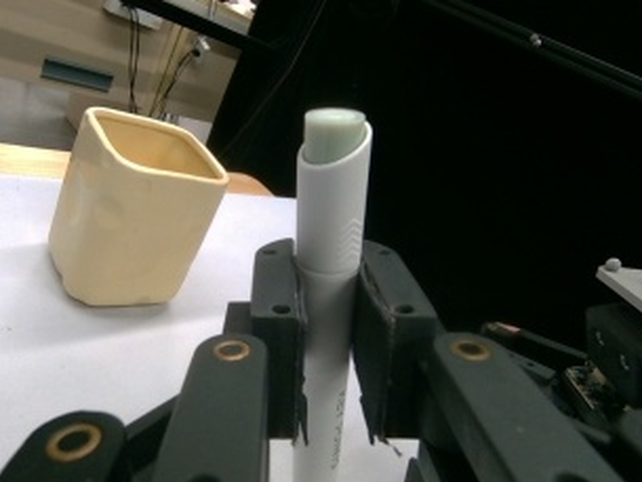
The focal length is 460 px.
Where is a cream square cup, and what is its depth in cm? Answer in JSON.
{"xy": [146, 179], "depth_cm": 25.2}
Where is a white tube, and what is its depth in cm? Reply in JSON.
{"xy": [335, 150], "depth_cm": 8.3}
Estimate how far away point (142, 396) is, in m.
0.26
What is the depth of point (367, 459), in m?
0.30
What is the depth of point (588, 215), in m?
1.01
